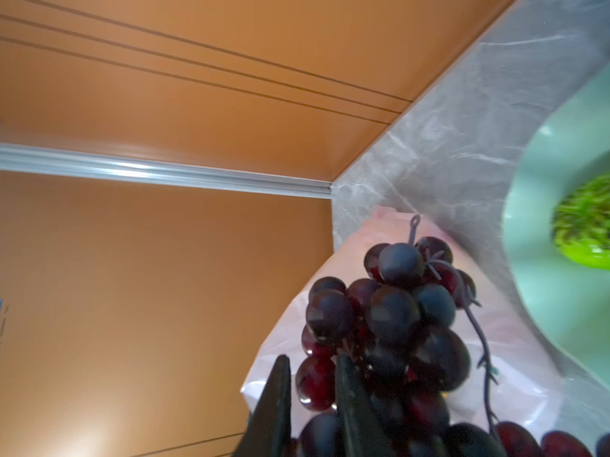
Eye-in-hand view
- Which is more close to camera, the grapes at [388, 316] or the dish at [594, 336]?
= grapes
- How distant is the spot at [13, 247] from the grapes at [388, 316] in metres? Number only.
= 0.860
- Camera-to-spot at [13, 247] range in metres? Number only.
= 0.612
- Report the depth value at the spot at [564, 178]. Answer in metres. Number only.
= 0.209
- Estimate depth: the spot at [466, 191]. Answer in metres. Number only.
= 0.339
